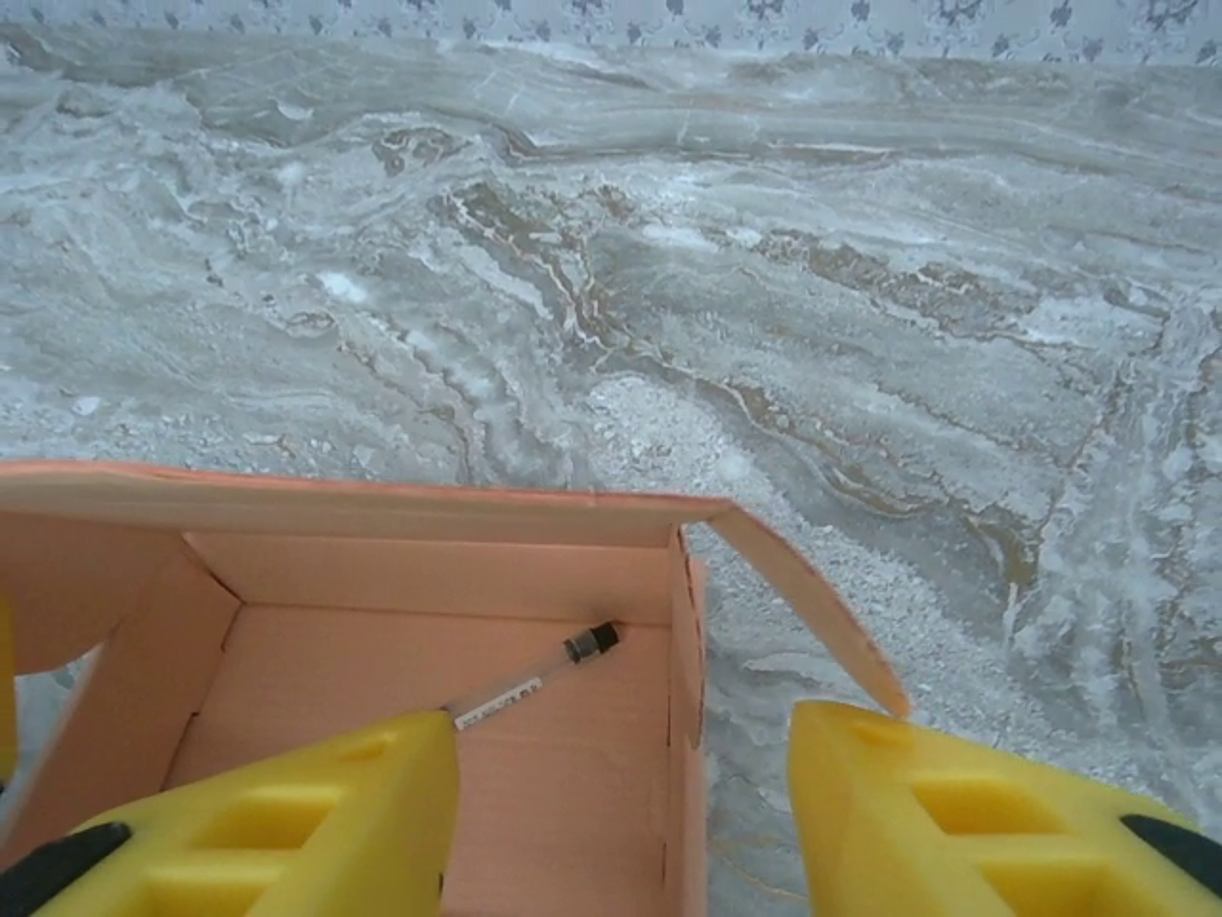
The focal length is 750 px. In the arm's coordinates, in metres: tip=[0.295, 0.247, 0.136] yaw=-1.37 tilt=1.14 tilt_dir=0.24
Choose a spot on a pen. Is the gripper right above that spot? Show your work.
Pen: pixel (535, 681)
Spot straight below the gripper: (657, 900)
Error right in the image: about -0.034 m
Error up in the image: about 0.059 m
Image right, in the arm's axes = (cos(yaw), sin(yaw)) = (cos(-1.37), sin(-1.37)) = (0.199, -0.980)
Image up, in the arm's axes = (-sin(yaw), cos(yaw)) = (0.980, 0.199)
Move = error right * image right + error up * image up = -0.034 * (0.199, -0.980) + 0.059 * (0.980, 0.199) = (0.051, 0.045) m
Goal = tip + move = (0.295, 0.247) + (0.051, 0.045) = (0.346, 0.292) m
Length of the move = sqrt(0.051^2 + 0.045^2) = 0.068 m
Lined up (within 0.02 m)? 0.068 >= 0.02, so no
